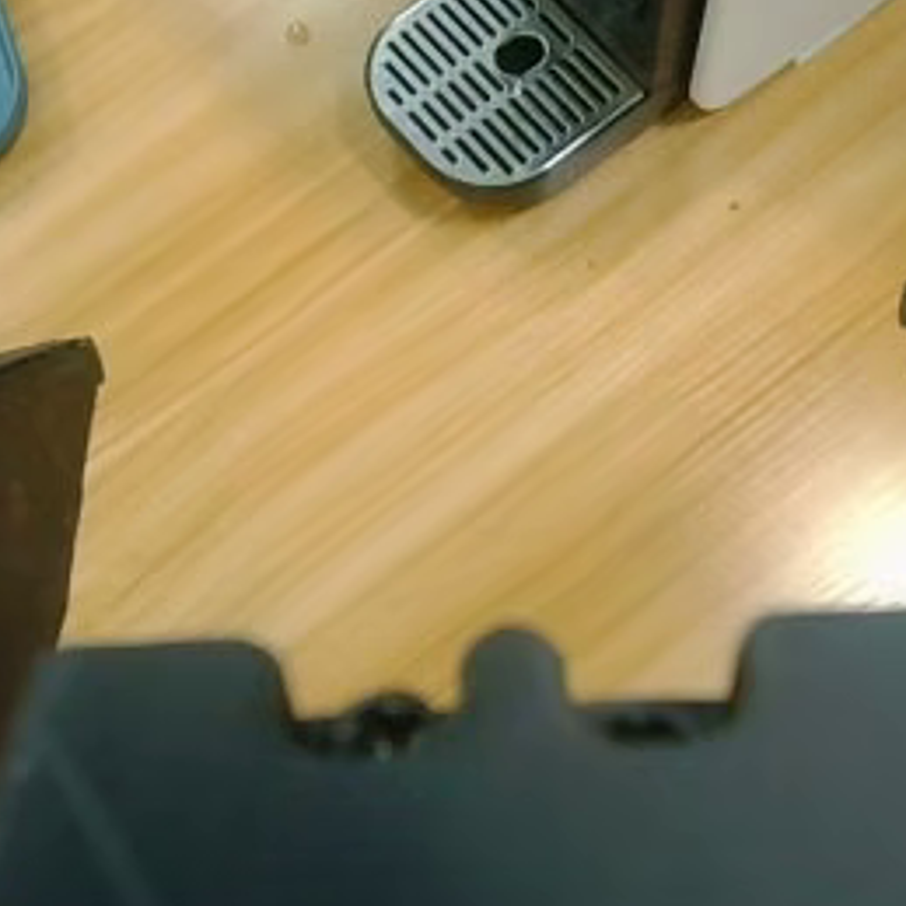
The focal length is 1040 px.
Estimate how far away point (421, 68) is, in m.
0.364
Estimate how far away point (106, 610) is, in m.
0.337
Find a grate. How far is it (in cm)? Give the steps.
Position in the image: (487, 78)
Edge pixels: (420, 158), (564, 14)
Span in pixels = √((564 - 420)² + (158 - 14)²) = 204 px
Physical span ≈ 7.4 cm
Depth = focal length × physical span / span in pixels = 1040 × 7.4 / 204 = 37.7 cm
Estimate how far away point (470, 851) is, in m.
0.049
